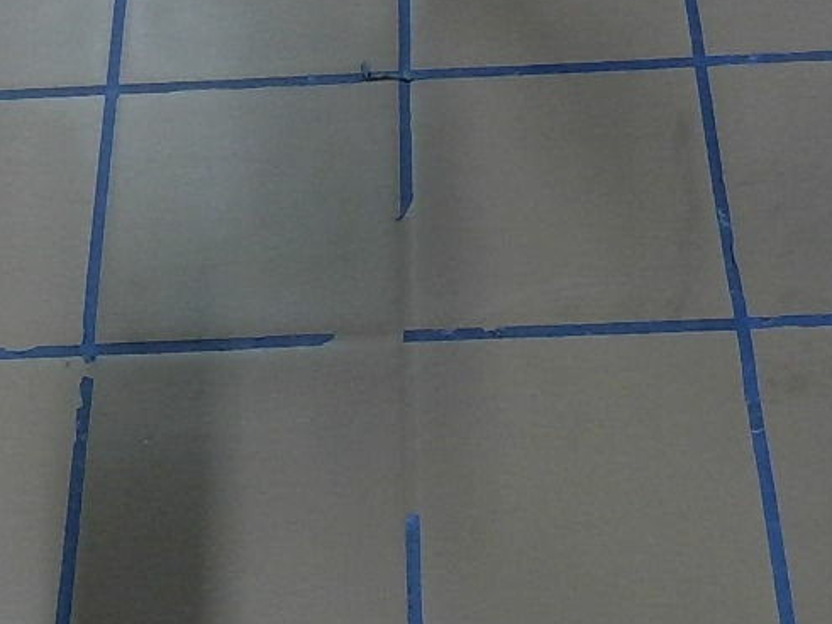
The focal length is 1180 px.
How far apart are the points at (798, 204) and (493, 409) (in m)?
0.29
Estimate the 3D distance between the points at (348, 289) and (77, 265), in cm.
21.4
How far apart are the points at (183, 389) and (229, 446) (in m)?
0.06
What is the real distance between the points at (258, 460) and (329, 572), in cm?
9.9
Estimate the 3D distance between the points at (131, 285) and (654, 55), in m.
0.47
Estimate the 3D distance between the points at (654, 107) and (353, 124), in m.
0.24
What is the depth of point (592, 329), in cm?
87.5
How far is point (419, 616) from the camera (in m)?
0.80
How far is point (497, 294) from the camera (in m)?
0.90
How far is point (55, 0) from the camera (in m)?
1.04
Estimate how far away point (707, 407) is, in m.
0.85
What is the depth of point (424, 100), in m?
0.97
